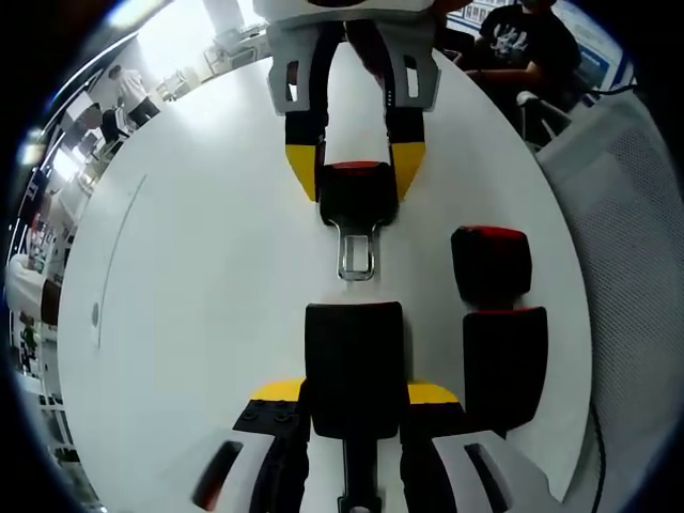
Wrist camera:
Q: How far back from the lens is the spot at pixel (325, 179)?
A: Looking through the camera, the spot at pixel (325, 179) is about 147 mm away.
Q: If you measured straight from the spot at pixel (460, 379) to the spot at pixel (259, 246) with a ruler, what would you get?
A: Between the spot at pixel (460, 379) and the spot at pixel (259, 246), the distance is 174 mm.
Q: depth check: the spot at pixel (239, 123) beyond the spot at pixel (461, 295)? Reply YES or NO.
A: YES
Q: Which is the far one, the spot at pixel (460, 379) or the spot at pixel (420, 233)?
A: For the spot at pixel (460, 379) versus the spot at pixel (420, 233), the deeper object is the spot at pixel (420, 233).
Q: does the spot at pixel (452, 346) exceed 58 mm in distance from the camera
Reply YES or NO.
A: YES
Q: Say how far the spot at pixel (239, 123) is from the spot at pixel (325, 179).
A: The straight-line distance between the spot at pixel (239, 123) and the spot at pixel (325, 179) is 217 mm.
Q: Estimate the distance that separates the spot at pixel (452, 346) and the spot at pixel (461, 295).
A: Between the spot at pixel (452, 346) and the spot at pixel (461, 295), the distance is 34 mm.
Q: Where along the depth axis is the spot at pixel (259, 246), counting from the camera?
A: From the viewpoint of this photo, the spot at pixel (259, 246) is 166 mm away.
